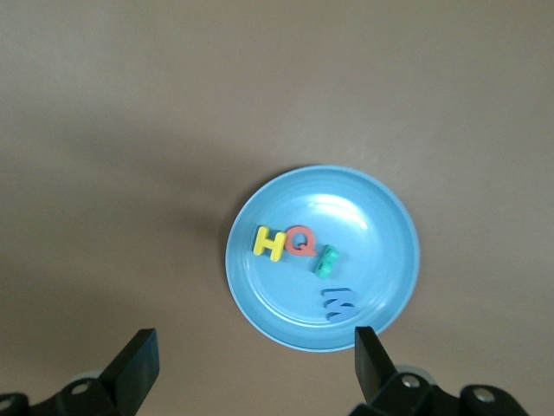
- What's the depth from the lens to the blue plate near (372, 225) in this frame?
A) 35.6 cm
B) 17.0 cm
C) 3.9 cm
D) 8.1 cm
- A
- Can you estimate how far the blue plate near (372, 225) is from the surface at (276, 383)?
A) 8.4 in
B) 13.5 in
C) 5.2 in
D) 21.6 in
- A
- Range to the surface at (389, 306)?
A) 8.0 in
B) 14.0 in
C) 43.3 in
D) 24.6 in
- B
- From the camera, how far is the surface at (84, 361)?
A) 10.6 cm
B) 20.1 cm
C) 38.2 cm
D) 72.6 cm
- C
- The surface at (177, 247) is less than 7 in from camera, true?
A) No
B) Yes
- A
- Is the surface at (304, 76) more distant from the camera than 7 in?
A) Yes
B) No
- A
